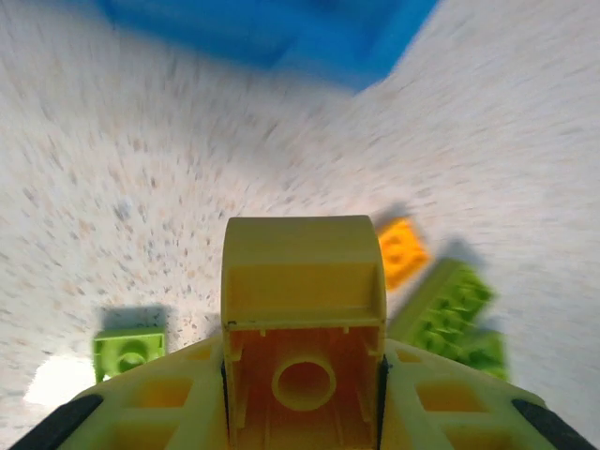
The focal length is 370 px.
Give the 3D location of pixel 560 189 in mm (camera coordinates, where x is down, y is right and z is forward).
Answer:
(-24, 179, 248)

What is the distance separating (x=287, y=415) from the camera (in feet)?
0.28

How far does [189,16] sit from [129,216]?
0.09m

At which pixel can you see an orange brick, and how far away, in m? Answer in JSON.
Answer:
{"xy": [402, 254], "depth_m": 0.207}

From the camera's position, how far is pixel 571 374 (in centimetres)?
26.9

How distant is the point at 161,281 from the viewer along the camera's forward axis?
184mm

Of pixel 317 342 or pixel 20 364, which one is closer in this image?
pixel 317 342

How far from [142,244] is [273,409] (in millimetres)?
123

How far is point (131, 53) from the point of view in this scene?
170 mm

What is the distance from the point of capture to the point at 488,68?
0.731ft

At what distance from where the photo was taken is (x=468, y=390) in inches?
2.70

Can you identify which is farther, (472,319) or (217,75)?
(472,319)

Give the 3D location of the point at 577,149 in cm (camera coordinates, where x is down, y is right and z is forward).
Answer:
(-5.2, 19.1, 24.8)

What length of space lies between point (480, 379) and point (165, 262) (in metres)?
0.15

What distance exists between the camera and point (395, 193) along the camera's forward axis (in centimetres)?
21.4

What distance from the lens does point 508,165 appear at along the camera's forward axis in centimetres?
23.4

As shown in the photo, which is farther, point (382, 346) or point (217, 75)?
point (217, 75)

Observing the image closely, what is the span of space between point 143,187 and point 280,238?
0.397 feet
